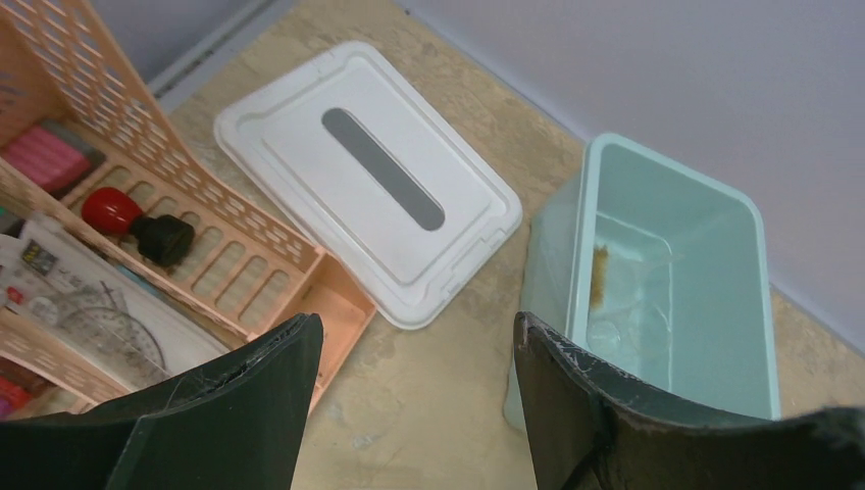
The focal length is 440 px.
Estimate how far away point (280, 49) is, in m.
0.483
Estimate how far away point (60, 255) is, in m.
0.313
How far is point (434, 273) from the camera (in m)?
0.448
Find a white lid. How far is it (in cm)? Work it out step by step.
Pixel: (338, 138)
Edges: (279, 79), (471, 276)
Size in pixels = sqrt((471 - 279)**2 + (276 - 79)**2) = 275 px
Actual size ~ 28.9 cm
Distance = focal length * actual size / size in pixels = 440 * 28.9 / 275 = 46.2 cm
